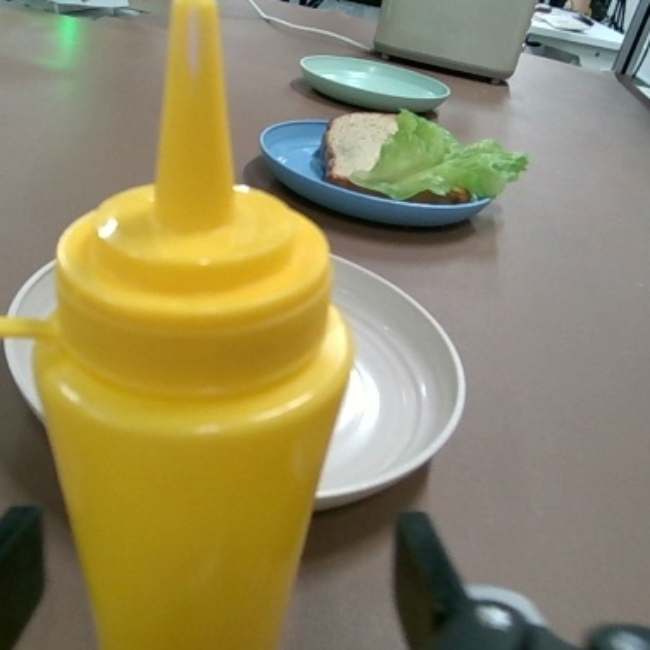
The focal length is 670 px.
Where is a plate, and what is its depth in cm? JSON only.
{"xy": [407, 387], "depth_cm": 29.9}
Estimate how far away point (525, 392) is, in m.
0.334
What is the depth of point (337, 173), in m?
0.513
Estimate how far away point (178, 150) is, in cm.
8.3
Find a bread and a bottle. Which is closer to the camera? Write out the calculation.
Bread: at (354, 138), depth ≈ 57.4 cm
Bottle: at (192, 369), depth ≈ 8.0 cm
Comparison: 8.0 < 57.4
Answer: bottle
